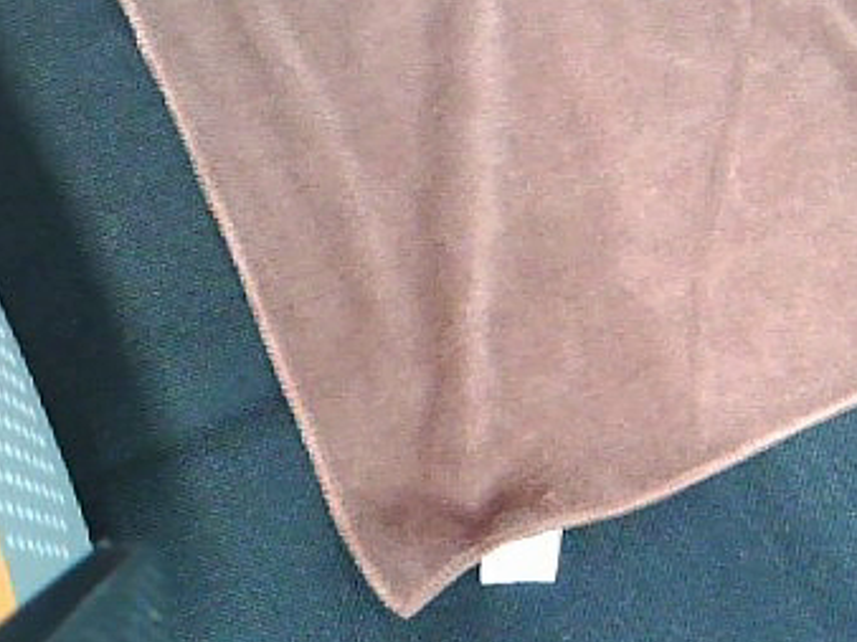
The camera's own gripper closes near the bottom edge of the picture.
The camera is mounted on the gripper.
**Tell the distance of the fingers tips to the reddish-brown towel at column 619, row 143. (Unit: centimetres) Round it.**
My estimate: 40 cm.

